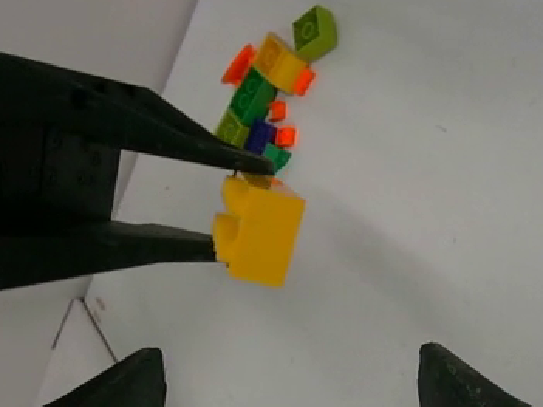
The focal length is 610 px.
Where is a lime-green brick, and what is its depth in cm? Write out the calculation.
Position in the image: (314, 30)
Edges: (295, 47), (335, 20)
Size in the image = √((335 − 295)² + (47 − 20)²) = 48 px
Actual size ≈ 4.0 cm
Distance from the camera = focal length × actual size ÷ size in the image = 610 × 4.0 ÷ 48 = 50.8 cm
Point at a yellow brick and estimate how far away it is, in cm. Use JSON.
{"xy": [256, 231], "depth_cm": 20.3}
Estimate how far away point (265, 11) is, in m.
0.593
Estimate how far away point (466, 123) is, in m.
0.418
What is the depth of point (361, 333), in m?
0.469
